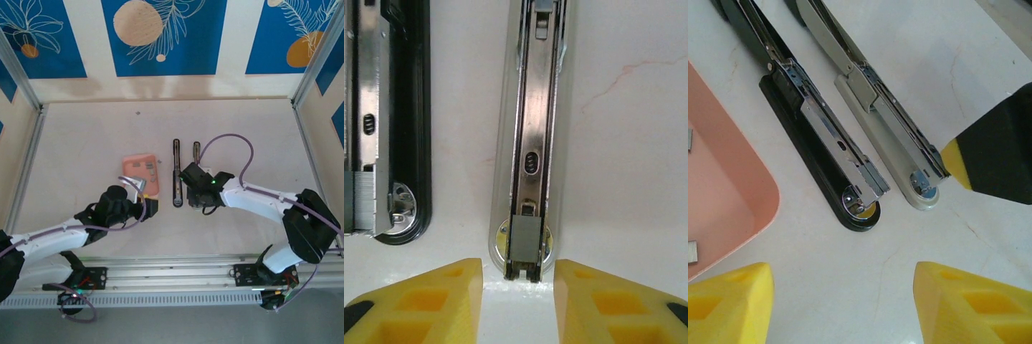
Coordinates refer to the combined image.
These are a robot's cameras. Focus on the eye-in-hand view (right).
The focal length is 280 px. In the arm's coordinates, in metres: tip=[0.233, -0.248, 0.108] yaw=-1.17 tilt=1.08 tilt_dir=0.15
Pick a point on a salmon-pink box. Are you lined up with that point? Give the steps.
Salmon-pink box: pixel (695, 193)
Spot straight below the gripper: (779, 309)
Offset right in the image ≈ -0.060 m
Offset up in the image ≈ 0.063 m
Image right, in the arm's axes = (cos(yaw), sin(yaw)) = (cos(-1.17), sin(-1.17)) = (0.390, -0.921)
Image up, in the arm's axes = (-sin(yaw), cos(yaw)) = (0.921, 0.390)
Move = offset right · image right + offset up · image up = -0.060 · (0.390, -0.921) + 0.063 · (0.921, 0.390) = (0.035, 0.080) m
New position = tip + move = (0.233, -0.248) + (0.035, 0.080) = (0.268, -0.168) m
Distance to move = √(0.035² + 0.080²) = 0.087 m
Lined up (within 0.02 m)? 0.087 ≥ 0.02, so no
